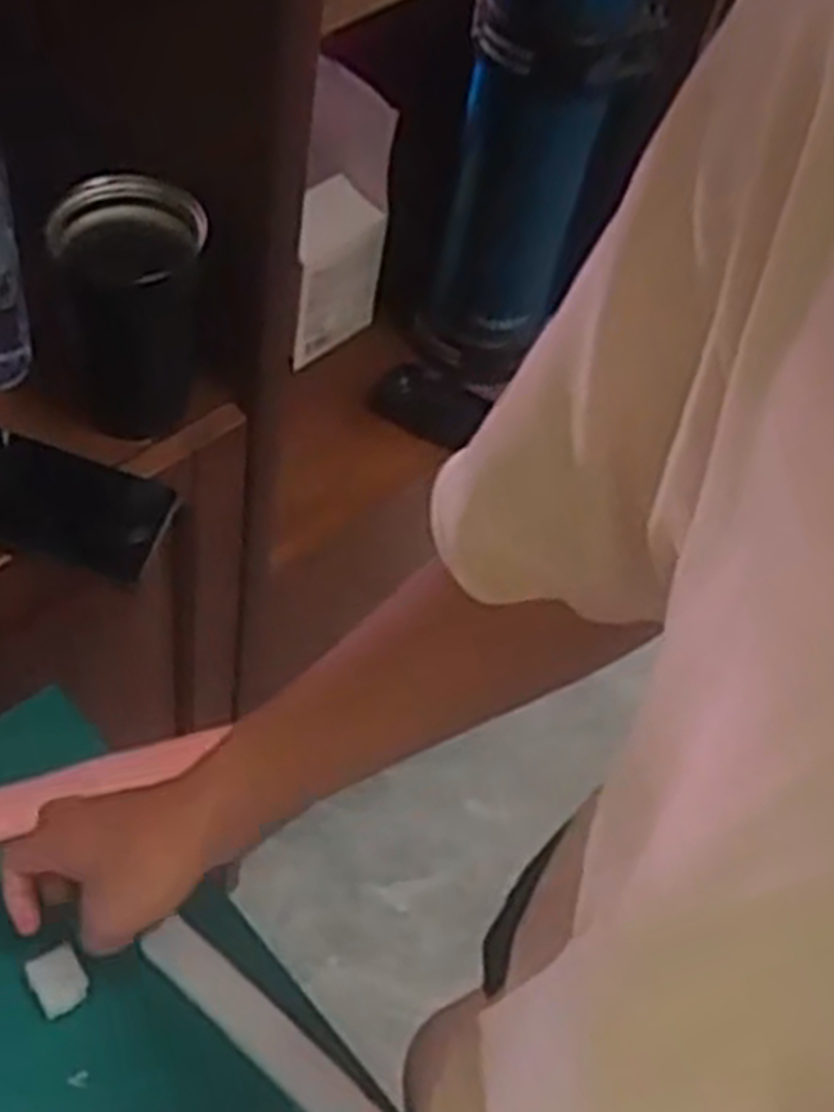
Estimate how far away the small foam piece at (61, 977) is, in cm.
64.8
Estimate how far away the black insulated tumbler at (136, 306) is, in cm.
75.2
